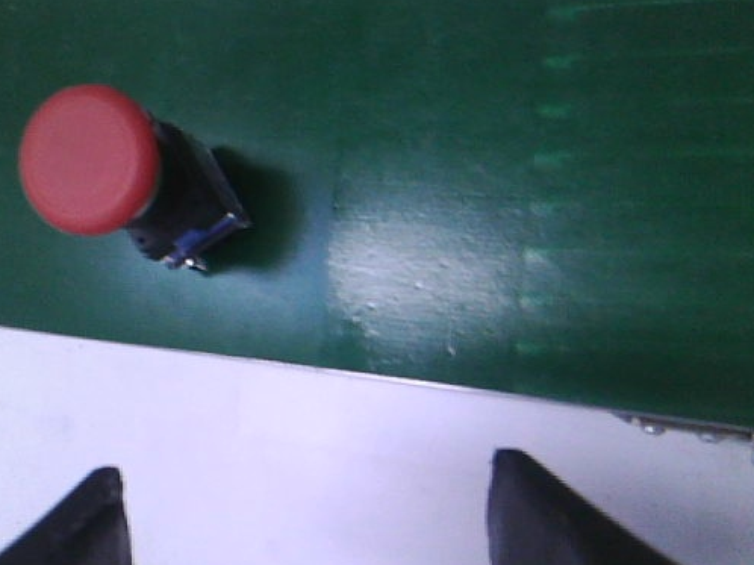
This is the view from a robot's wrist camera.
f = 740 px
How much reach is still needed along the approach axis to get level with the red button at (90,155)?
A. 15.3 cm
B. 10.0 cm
B. 10.0 cm
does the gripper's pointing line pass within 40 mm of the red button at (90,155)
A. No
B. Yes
A. No
